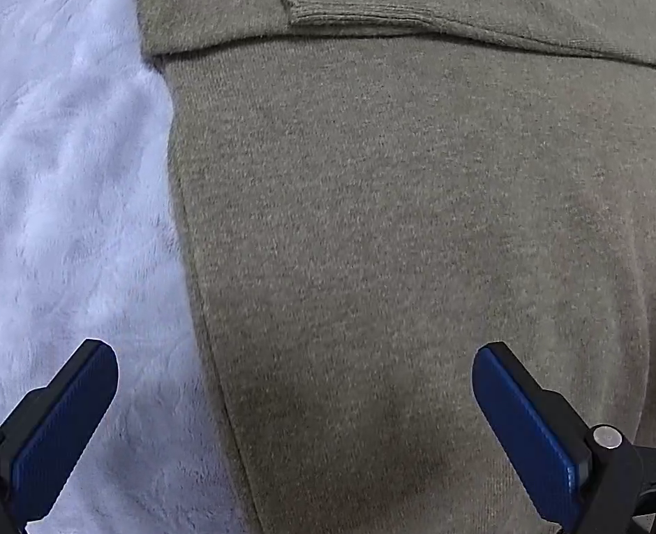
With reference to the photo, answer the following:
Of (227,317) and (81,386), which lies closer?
(81,386)

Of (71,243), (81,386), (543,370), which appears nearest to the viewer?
(81,386)

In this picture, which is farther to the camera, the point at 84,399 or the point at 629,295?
the point at 629,295

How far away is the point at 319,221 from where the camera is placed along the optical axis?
190 millimetres

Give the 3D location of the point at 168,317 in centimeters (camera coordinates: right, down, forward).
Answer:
(-7.0, 2.4, 18.0)

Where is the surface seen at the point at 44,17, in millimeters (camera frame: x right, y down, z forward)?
(-160, -138, 172)

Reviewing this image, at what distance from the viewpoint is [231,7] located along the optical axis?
184mm

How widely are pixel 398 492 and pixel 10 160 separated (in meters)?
0.25

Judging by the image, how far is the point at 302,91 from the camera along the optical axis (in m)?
0.20

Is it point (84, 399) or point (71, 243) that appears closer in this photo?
point (84, 399)

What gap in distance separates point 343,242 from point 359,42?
0.352ft

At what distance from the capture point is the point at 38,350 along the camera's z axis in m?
0.17

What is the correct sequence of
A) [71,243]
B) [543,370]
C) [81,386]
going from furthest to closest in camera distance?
[543,370]
[71,243]
[81,386]

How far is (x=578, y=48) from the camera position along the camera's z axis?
216 mm

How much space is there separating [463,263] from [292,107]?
4.32 inches

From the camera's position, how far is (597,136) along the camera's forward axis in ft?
0.70

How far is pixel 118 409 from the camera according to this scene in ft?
0.57

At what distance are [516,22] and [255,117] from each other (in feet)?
0.54

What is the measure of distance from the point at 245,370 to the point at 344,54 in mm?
161

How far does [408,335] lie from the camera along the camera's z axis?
0.19 metres

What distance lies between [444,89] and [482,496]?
0.21 m

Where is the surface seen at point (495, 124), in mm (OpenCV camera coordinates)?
(89, -72, 204)

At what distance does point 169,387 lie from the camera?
0.585 feet
